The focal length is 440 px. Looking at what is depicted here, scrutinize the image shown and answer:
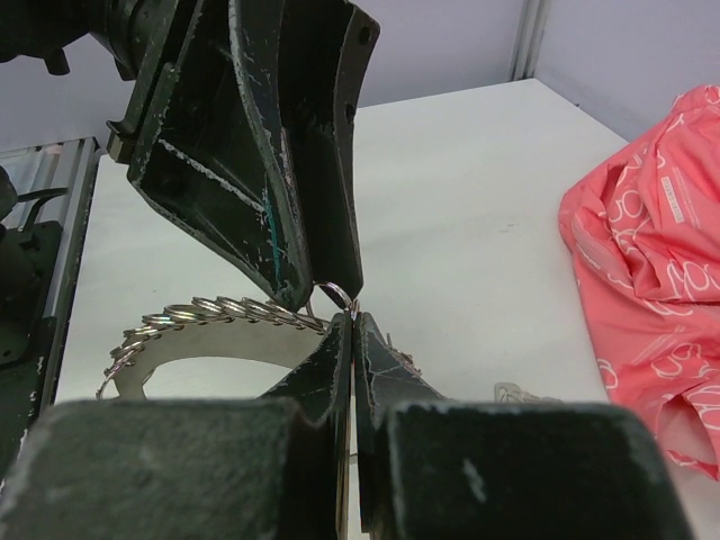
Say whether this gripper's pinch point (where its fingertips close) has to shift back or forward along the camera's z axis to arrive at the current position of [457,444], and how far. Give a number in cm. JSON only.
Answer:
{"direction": "back", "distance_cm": 11.8}

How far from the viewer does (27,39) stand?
197 mm

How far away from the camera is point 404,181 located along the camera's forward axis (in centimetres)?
54.5

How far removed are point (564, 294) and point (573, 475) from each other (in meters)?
0.420

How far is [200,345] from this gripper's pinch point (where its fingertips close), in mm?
54

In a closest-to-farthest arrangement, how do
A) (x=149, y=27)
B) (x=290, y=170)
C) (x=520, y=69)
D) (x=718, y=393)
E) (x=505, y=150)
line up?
(x=290, y=170), (x=149, y=27), (x=718, y=393), (x=505, y=150), (x=520, y=69)

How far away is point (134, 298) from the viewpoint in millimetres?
425

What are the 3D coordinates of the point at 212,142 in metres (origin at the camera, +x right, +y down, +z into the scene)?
(-0.055, -0.048, 0.163)

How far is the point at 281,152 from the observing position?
0.482 ft

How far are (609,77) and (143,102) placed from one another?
2.211 ft

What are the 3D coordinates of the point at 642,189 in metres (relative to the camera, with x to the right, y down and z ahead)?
(0.239, -0.069, 0.367)

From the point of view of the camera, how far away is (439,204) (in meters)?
0.510

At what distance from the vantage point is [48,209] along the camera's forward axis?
1.738 ft

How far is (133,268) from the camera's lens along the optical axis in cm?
45.5

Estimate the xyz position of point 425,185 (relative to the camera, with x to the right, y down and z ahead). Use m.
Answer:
(0.081, -0.106, 0.538)

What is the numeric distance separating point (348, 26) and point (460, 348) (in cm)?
27.4

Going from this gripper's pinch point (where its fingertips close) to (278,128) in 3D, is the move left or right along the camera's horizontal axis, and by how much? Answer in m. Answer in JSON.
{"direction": "left", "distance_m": 0.025}

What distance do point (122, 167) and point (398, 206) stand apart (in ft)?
1.261

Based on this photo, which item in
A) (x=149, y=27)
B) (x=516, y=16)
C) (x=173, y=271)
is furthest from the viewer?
(x=516, y=16)

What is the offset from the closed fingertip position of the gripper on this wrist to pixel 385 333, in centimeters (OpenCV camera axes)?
(2.4, 3.8, 23.8)

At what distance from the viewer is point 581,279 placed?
0.409m

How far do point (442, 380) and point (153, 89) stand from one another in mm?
285

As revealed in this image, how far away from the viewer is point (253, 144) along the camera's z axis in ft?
0.500

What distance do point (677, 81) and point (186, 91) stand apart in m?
0.614

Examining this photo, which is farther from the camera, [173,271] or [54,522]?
[173,271]

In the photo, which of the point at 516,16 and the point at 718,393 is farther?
the point at 516,16
